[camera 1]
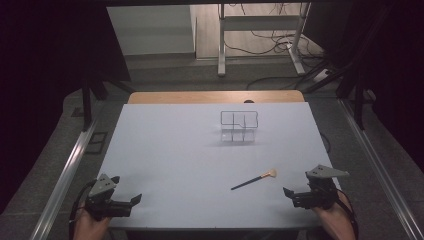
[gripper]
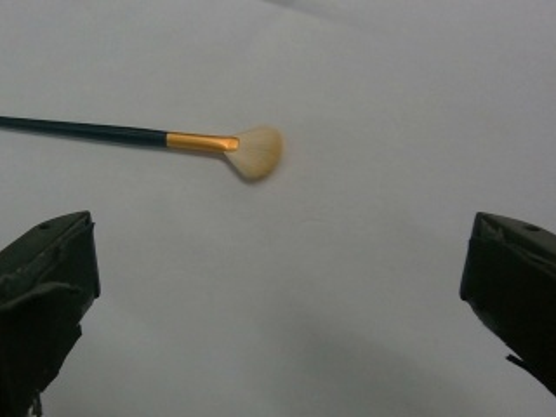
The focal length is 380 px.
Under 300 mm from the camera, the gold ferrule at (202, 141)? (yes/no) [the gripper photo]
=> yes
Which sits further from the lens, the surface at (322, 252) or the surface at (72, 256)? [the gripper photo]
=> the surface at (322, 252)
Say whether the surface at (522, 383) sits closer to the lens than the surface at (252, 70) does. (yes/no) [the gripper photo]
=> yes
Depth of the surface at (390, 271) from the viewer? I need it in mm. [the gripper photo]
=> 159 mm
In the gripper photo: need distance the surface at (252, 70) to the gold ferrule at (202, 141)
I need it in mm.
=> 62 mm
